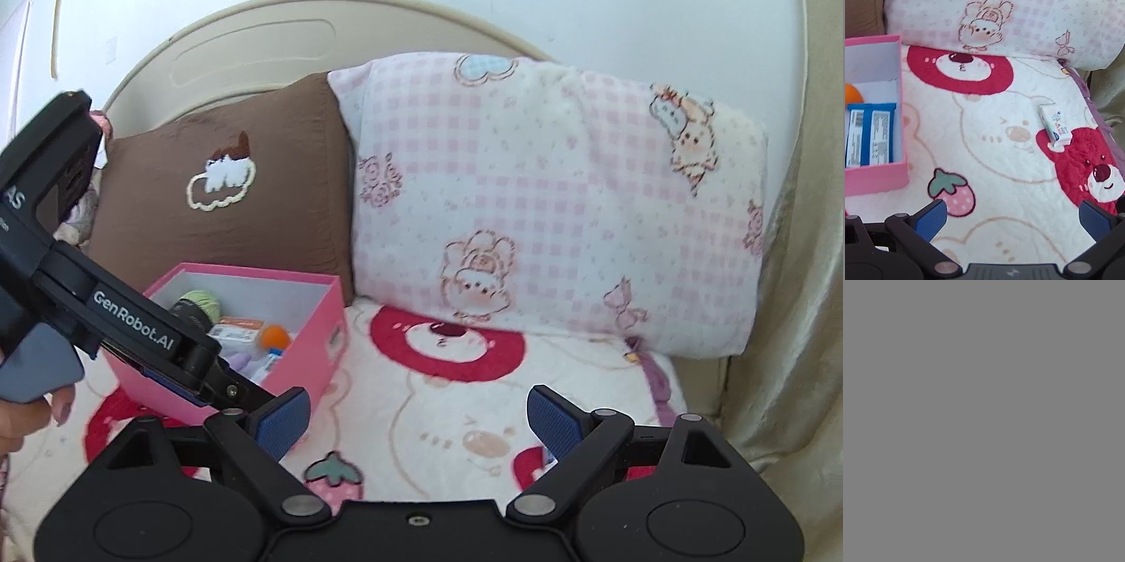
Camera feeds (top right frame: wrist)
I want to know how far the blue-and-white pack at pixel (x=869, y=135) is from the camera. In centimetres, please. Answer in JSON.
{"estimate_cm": 30.8}
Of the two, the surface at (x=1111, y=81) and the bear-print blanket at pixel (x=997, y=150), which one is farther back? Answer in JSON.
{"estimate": "surface at (x=1111, y=81)"}
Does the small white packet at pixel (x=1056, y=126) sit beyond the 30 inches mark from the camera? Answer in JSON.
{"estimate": false}
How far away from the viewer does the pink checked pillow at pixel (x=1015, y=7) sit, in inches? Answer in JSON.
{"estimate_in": 15.5}
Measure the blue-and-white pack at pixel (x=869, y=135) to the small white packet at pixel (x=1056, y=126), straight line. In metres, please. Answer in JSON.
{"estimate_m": 0.326}
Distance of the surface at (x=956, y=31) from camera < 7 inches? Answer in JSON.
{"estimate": false}
